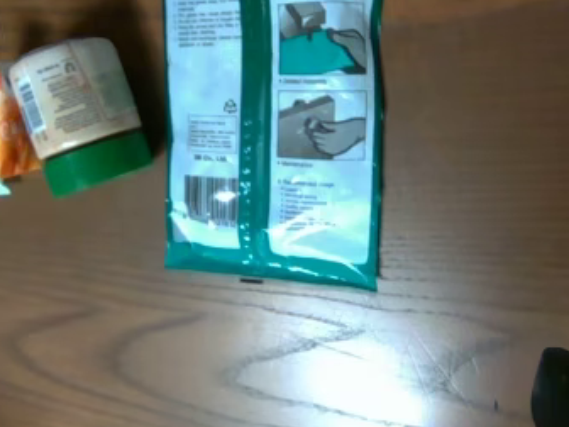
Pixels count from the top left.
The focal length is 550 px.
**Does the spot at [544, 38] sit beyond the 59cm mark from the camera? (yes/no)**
No.

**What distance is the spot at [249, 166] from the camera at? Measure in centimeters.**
33.2

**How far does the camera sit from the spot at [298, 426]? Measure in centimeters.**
38.2

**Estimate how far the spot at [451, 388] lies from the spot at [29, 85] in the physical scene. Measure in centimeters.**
30.8

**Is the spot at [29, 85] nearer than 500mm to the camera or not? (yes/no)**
Yes.

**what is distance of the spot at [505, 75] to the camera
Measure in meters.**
0.299

